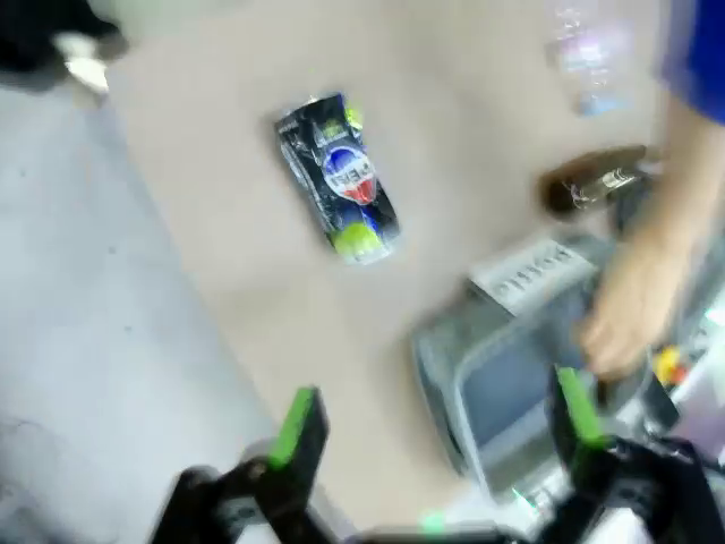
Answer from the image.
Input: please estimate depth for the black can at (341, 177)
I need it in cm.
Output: Around 29.4 cm.
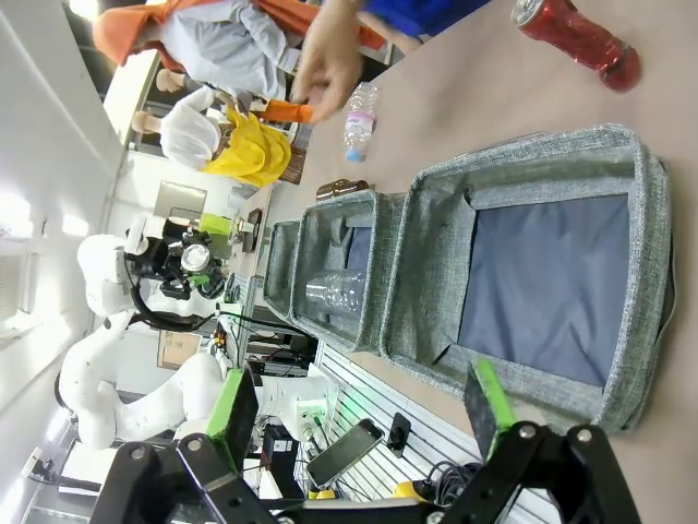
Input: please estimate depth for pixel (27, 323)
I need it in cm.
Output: Around 261.6 cm.
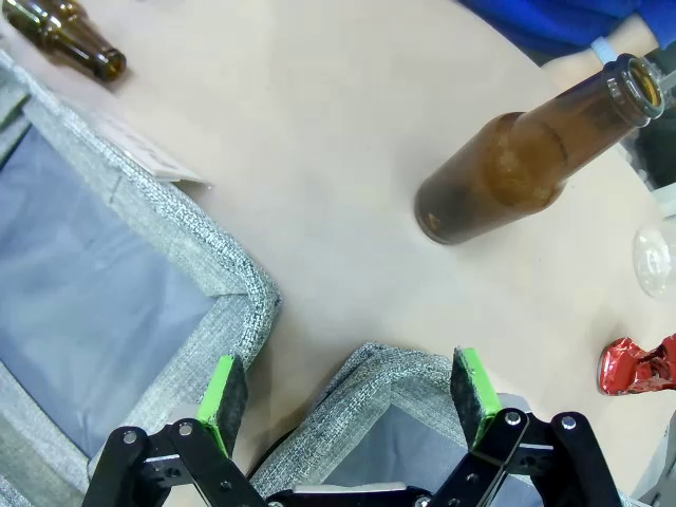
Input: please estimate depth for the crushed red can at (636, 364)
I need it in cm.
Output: Around 25.1 cm.
